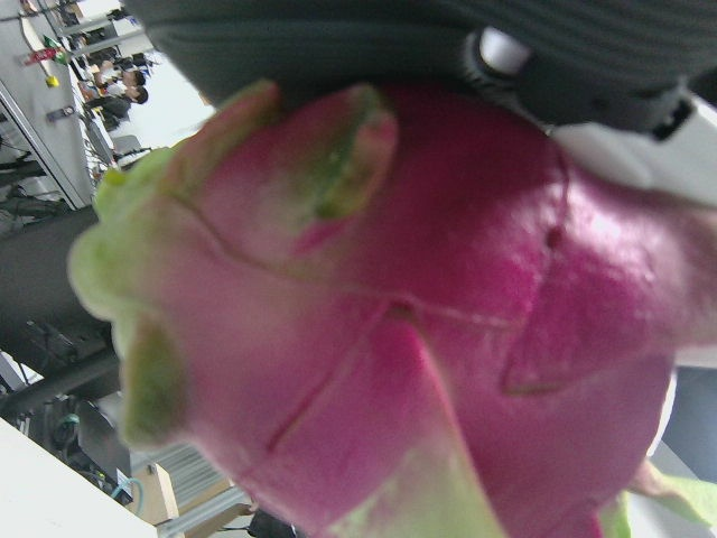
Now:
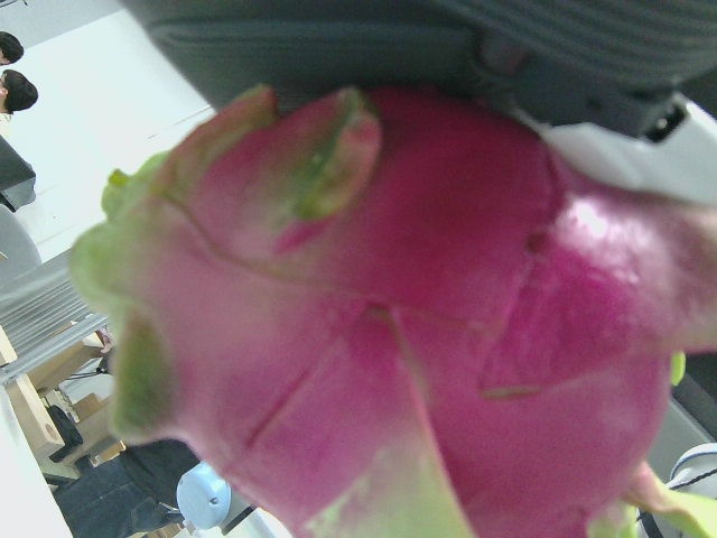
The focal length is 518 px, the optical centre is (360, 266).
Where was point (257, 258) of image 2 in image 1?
moved
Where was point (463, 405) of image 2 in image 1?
moved
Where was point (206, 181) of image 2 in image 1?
moved
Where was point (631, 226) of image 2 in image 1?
moved
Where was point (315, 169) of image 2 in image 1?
moved
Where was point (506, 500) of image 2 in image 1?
moved
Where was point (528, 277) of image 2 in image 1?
moved
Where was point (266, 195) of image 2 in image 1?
moved
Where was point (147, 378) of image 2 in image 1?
moved
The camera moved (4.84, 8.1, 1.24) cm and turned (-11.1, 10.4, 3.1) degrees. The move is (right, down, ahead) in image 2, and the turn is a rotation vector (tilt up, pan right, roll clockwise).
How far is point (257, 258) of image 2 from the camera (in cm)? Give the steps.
Same point in image 1: it moved, so can't triangulate
Estimated depth ~ 8.4 cm
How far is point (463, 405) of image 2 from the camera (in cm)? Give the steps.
Same point in image 1: it moved, so can't triangulate
Estimated depth ~ 8.1 cm
